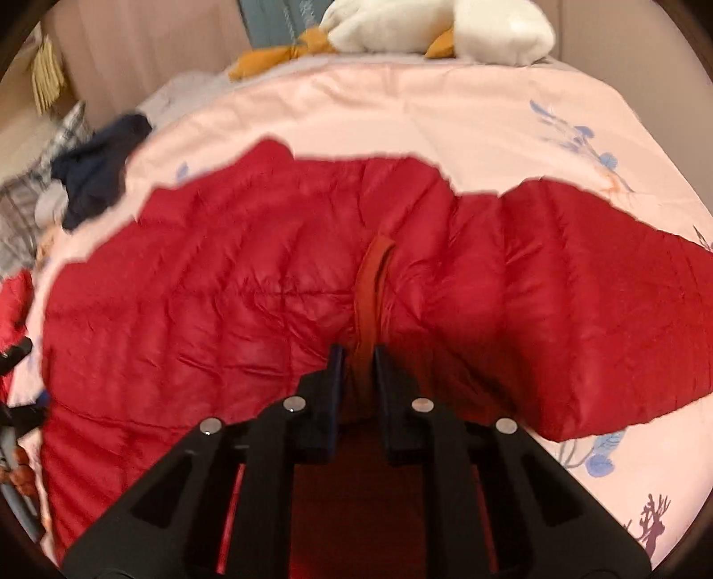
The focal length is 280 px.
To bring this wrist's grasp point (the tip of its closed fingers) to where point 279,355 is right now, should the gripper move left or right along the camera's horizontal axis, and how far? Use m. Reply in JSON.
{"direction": "left", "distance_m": 0.037}

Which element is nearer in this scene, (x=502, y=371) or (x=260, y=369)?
(x=502, y=371)

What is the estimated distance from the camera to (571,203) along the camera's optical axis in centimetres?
12.9

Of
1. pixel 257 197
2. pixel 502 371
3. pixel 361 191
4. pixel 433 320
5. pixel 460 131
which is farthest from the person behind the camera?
pixel 460 131

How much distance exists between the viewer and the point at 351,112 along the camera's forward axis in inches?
12.72

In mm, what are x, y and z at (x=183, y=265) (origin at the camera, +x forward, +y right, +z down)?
(168, -123, -13)

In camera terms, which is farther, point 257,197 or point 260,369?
point 257,197

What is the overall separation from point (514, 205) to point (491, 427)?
0.427 feet

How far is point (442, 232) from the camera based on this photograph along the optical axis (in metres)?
0.14

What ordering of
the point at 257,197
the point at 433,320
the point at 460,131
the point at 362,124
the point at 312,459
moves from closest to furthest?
the point at 312,459 < the point at 433,320 < the point at 257,197 < the point at 460,131 < the point at 362,124

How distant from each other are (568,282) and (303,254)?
13.6cm

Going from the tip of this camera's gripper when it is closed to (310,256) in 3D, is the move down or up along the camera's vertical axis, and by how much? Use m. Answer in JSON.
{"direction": "up", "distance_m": 0.051}

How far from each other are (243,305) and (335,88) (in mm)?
343

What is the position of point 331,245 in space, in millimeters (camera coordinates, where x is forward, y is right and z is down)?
(145, -13, -20)

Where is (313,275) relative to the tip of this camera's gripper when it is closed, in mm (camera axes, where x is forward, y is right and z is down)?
(7, -23, -40)

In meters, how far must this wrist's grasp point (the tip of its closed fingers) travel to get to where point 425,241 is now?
0.07

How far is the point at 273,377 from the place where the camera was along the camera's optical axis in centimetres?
11.4

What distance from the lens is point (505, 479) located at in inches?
1.90

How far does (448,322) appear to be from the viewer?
110 millimetres

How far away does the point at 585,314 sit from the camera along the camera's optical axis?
9.3 cm

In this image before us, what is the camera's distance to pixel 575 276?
0.10 m

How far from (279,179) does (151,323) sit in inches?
5.64

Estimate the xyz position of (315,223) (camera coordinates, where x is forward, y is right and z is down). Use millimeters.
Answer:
(159, -25, -35)

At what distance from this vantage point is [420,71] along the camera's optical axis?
0.31 metres

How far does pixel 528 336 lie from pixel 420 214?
86 mm

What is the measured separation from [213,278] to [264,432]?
11.7cm

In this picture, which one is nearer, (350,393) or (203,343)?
(350,393)
